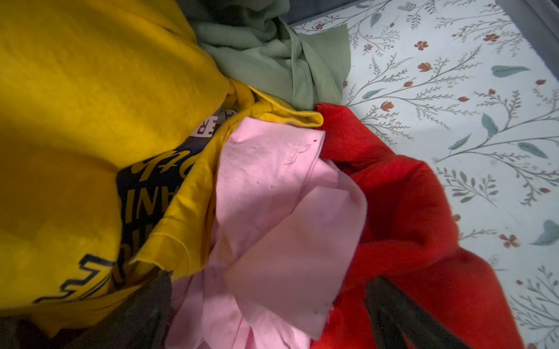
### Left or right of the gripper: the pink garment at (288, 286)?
right

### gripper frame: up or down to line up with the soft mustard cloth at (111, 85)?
up

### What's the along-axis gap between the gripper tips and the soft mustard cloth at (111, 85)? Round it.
0.04 meters

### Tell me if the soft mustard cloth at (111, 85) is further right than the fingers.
no

